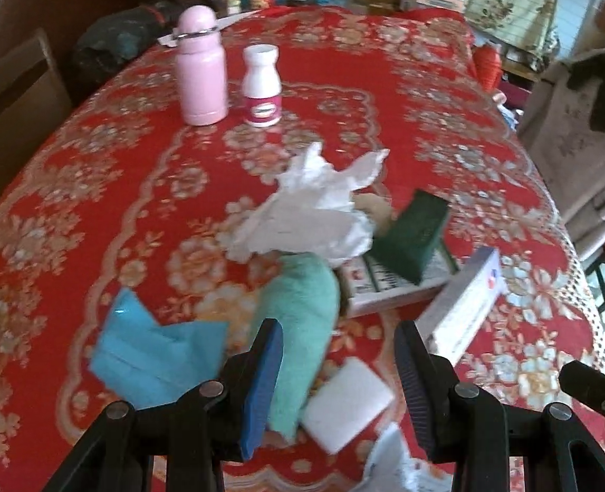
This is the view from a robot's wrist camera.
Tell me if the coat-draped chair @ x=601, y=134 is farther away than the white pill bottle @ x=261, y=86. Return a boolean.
True
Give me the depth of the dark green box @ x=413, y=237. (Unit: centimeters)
24.1
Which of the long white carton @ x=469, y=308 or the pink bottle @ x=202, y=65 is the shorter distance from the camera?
long white carton
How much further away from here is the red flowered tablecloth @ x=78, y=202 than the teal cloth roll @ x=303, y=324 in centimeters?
13.1
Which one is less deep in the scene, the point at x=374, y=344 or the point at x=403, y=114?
point at x=374, y=344
